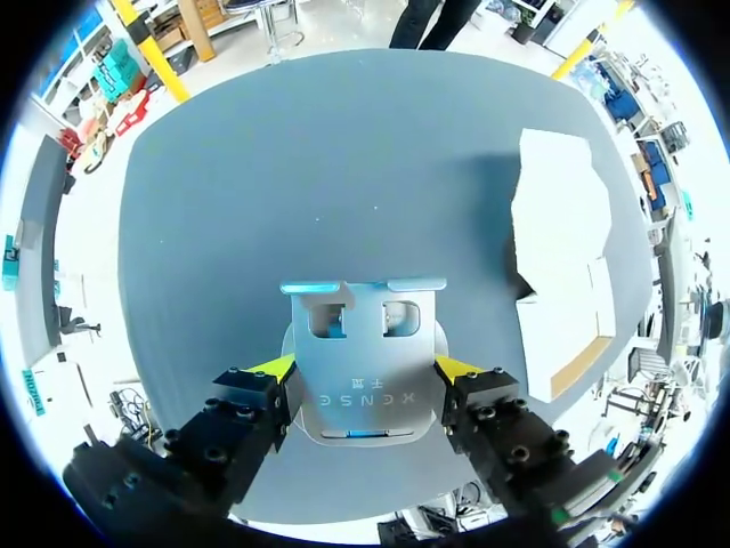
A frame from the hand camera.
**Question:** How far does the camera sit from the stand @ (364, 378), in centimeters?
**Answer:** 9.2

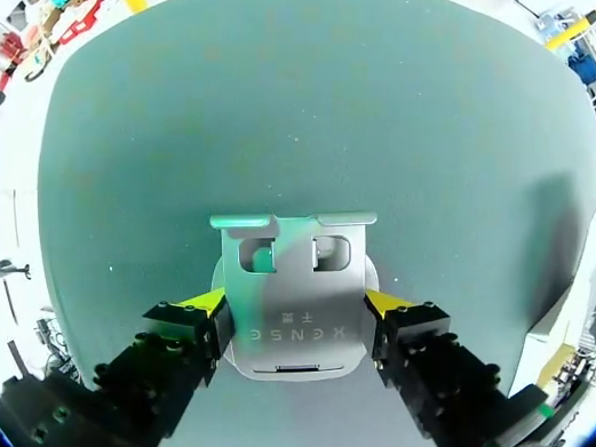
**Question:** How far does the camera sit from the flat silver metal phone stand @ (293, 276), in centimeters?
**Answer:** 9.6

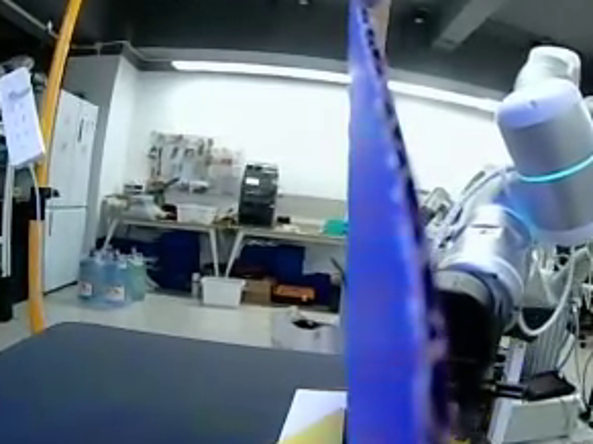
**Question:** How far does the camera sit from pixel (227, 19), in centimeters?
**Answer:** 446.2

